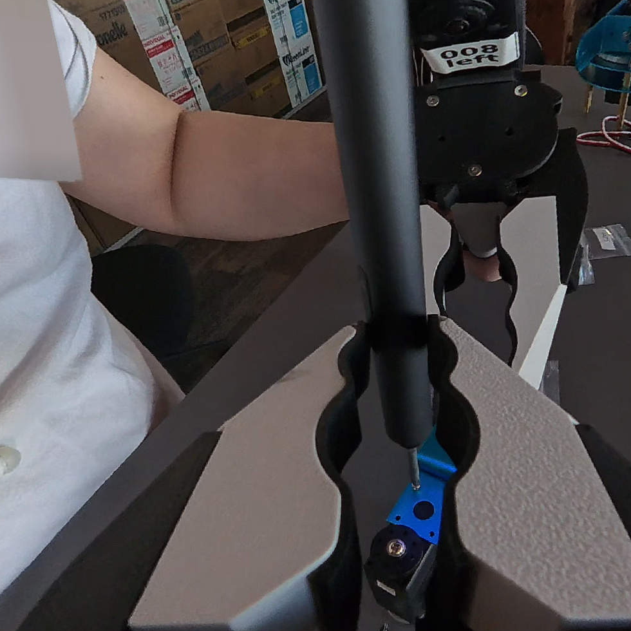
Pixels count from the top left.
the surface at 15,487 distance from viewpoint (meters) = 0.267
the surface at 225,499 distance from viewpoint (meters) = 0.082
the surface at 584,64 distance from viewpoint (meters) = 0.413
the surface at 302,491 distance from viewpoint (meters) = 0.081
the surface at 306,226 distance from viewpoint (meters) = 0.401
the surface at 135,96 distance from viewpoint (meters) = 0.416
